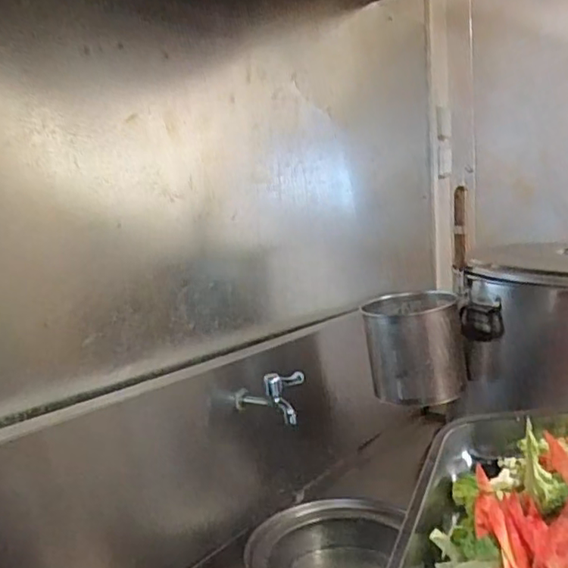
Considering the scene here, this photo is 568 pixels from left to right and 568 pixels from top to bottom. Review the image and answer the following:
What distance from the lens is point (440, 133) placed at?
182.8cm

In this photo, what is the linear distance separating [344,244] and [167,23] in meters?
0.826

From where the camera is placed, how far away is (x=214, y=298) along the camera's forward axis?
1.095 m

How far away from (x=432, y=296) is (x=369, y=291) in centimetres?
76.4

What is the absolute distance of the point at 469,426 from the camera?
623mm

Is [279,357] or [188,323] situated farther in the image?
[279,357]

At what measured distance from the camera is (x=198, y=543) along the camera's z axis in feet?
3.225

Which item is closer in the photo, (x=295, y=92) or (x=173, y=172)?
(x=173, y=172)

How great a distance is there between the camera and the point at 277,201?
52.96 inches

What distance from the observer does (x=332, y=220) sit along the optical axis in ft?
5.124

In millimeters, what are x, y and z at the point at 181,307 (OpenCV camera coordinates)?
(-183, 42, 1023)

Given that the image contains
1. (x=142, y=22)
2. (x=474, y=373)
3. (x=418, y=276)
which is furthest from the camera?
(x=418, y=276)

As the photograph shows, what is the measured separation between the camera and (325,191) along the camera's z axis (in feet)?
4.766

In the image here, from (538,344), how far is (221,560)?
2.225ft

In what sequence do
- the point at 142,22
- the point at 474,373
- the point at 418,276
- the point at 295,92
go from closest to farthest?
the point at 142,22, the point at 474,373, the point at 295,92, the point at 418,276

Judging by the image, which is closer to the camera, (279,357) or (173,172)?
(173,172)

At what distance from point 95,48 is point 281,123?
46.5 cm

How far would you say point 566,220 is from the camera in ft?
6.073

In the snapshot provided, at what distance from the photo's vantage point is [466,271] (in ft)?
3.449

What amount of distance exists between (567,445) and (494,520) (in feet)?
0.301

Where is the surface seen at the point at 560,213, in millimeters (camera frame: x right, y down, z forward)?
(886, -224, 1839)

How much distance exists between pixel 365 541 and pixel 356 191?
0.896 metres

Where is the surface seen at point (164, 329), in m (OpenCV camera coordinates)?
(-0.206, 0.079, 0.992)
